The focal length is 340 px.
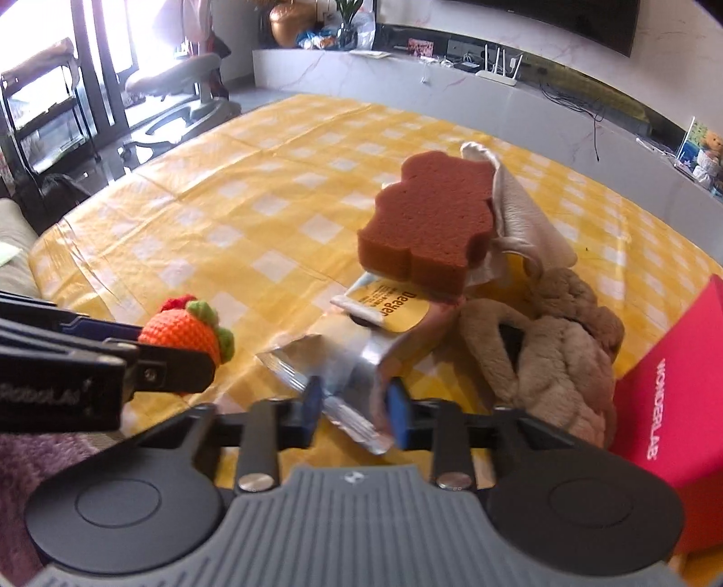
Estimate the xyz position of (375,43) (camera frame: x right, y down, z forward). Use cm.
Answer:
(11.2, -158.5, 160.0)

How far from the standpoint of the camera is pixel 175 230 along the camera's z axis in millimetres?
291

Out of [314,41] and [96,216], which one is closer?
[96,216]

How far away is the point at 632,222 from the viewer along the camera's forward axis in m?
0.340

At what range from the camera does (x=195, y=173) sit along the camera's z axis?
1.198 ft

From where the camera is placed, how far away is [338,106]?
520 millimetres

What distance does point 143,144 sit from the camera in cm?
128.9

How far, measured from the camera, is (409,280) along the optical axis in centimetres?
19.0

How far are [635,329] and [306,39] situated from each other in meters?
2.258

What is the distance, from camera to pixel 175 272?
255 millimetres

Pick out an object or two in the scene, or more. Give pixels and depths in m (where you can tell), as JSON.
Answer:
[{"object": "beige leather glove", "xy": [523, 212], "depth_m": 0.194}, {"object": "office chair", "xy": [190, 86]}, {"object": "silver snack bag", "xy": [344, 366], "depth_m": 0.163}]

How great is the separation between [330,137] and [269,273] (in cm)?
27.0

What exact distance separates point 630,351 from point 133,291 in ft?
1.380

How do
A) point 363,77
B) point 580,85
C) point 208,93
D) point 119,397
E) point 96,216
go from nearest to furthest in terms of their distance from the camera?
point 119,397 → point 96,216 → point 580,85 → point 208,93 → point 363,77

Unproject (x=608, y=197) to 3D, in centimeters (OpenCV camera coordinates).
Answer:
(36.8, -15.8, 37.7)

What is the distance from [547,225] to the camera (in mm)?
208

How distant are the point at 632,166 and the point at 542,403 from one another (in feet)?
5.389

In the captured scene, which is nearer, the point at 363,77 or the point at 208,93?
the point at 208,93
